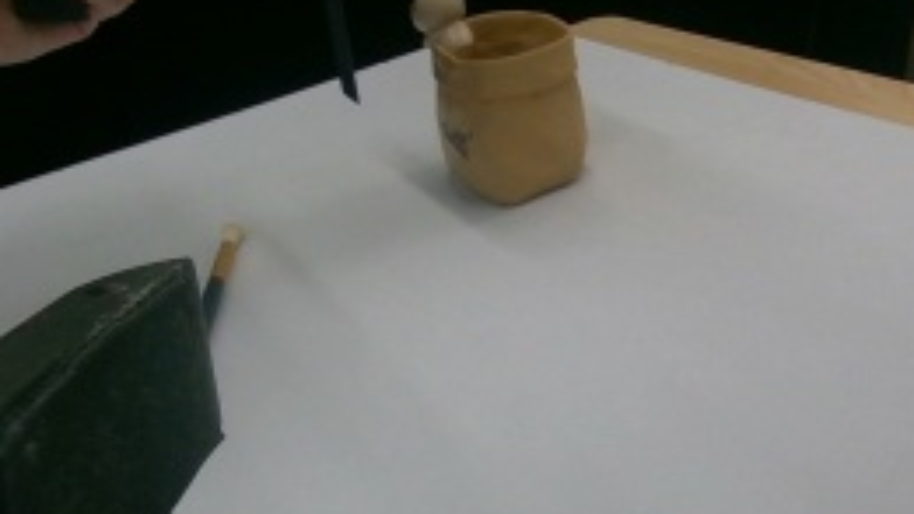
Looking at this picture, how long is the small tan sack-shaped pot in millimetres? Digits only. 105
